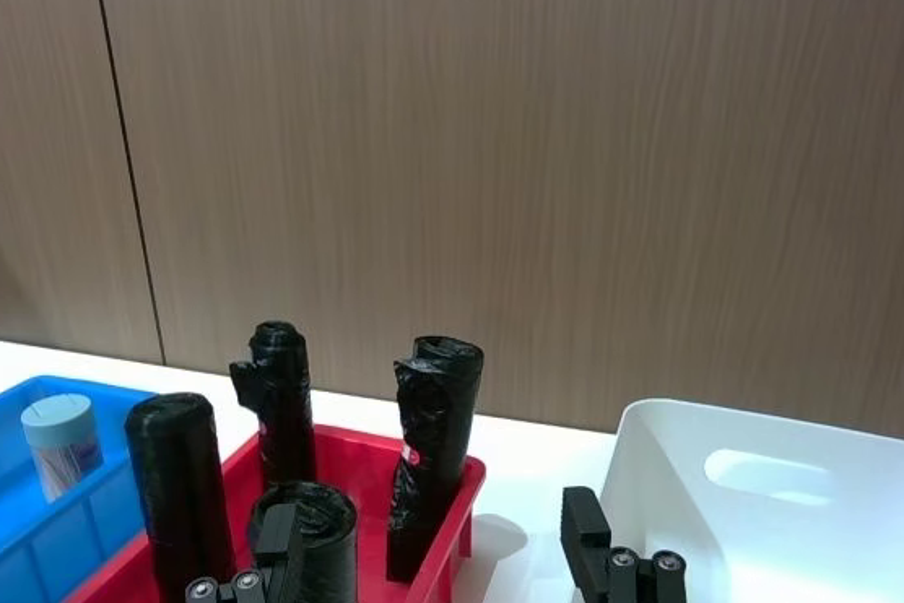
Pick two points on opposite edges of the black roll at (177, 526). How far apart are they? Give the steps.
True size ≈ 4.2 cm
Edges: (147, 531), (227, 519)
Size in the image = √((227 − 147)² + (531 − 519)²) = 81 px
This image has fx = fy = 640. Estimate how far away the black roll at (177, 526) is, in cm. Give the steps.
Depth = focal length × true size ÷ size in the image = 640 × 4.2 ÷ 81 = 33.2 cm
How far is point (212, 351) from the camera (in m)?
0.726
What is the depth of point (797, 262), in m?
0.512
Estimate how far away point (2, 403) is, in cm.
53.5
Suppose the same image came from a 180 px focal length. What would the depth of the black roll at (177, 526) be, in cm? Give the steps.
Depth = focal length × true size ÷ size in the image = 180 × 4.2 ÷ 81 = 9.3 cm
